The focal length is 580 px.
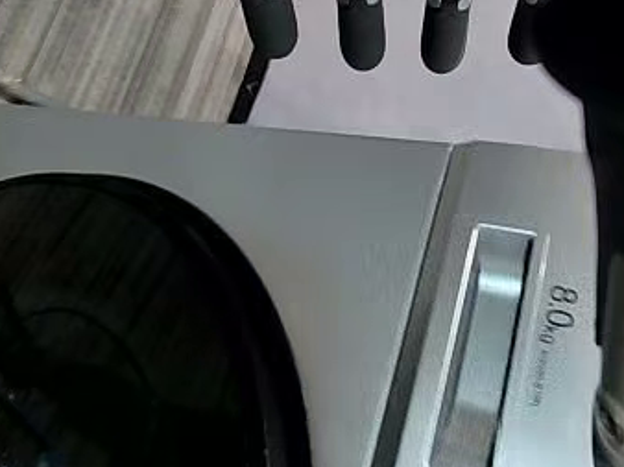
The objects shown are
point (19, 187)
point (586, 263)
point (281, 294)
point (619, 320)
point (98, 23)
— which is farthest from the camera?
point (98, 23)

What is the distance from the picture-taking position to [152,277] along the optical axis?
395 mm

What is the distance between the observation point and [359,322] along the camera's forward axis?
338 millimetres

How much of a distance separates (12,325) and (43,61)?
19.21 inches

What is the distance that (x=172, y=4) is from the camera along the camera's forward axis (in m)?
0.97

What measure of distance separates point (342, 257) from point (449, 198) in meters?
0.07

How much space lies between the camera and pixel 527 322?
29.5 cm

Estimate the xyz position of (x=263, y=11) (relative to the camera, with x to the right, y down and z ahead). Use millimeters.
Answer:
(-14, -64, 169)

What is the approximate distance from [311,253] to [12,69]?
60.8 cm

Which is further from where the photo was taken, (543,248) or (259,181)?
(259,181)

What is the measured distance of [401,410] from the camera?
1.026 feet

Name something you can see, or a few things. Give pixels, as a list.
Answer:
- detergent drawer [482,359]

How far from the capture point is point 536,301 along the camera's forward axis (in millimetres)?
295

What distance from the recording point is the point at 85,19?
861mm

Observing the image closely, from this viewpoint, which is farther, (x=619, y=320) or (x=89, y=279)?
(x=89, y=279)

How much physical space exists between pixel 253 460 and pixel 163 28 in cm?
80.9

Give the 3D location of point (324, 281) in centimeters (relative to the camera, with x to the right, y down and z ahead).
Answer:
(0.7, 2.8, 35.7)

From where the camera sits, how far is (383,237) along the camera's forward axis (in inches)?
13.67
